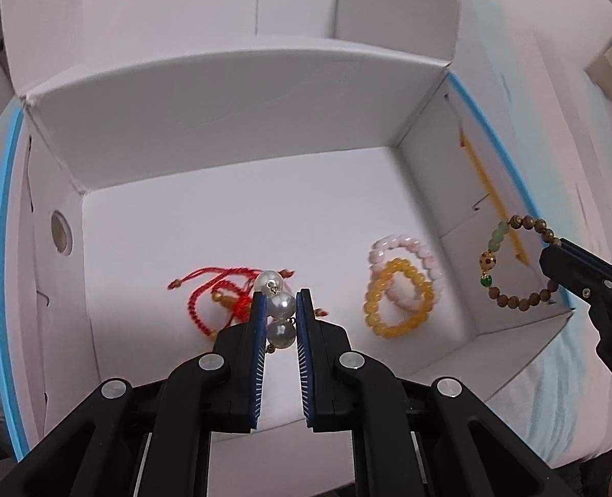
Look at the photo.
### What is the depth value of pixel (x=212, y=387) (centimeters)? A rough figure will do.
7 centimeters.

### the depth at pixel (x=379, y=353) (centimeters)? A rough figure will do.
24 centimeters.

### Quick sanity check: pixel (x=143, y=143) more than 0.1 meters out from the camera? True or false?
True.

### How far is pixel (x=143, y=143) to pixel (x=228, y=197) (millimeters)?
85 millimeters.

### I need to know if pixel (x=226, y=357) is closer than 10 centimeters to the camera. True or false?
True.

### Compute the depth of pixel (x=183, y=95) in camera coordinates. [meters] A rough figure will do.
0.18 meters.

